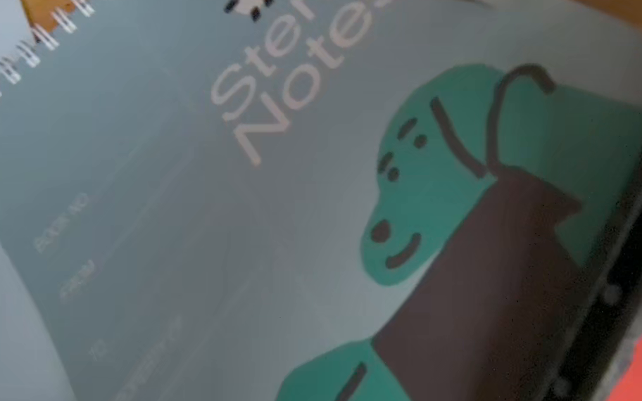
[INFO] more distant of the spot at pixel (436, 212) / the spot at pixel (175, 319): the spot at pixel (175, 319)
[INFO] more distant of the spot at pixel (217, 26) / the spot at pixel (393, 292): the spot at pixel (217, 26)
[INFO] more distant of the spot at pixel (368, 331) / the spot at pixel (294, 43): the spot at pixel (294, 43)
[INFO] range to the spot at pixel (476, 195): 9.8 cm
